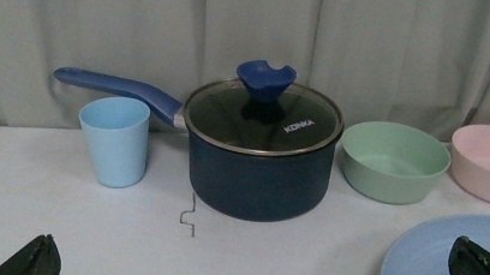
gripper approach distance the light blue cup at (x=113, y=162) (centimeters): 36.5
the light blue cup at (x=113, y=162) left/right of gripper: left
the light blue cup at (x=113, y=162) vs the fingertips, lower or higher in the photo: higher
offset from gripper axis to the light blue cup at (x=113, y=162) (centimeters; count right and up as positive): [-10.3, -21.5]
